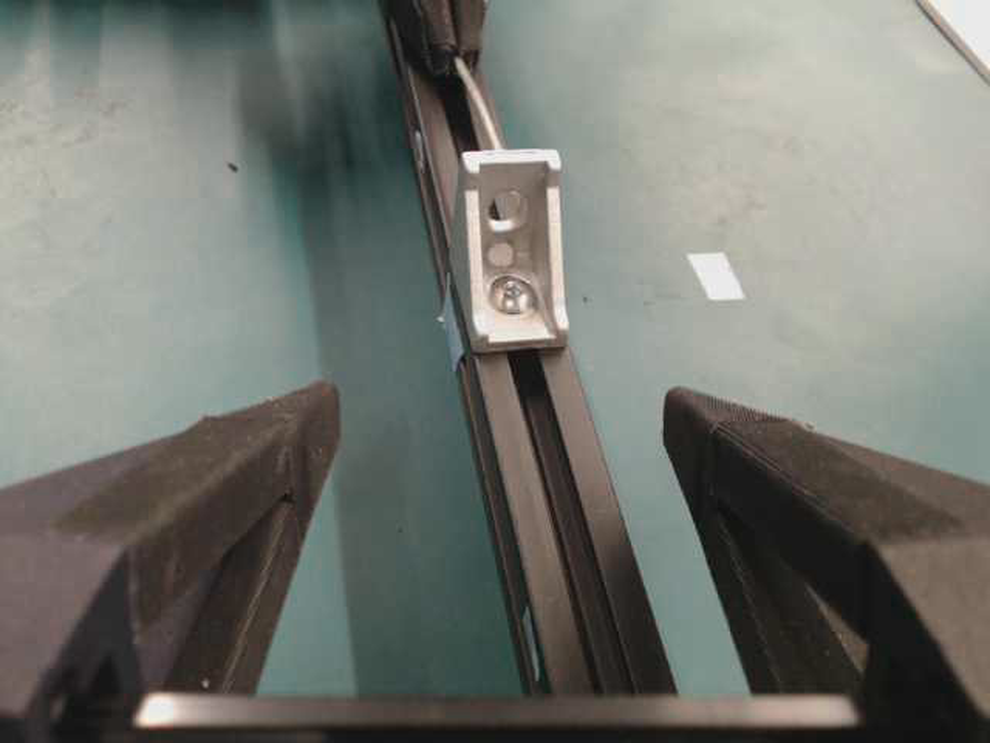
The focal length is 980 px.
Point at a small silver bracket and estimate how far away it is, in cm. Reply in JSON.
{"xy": [506, 262], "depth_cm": 20.0}
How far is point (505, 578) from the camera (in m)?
0.174
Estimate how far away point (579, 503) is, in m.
0.170
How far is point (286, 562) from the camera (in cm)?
14.0
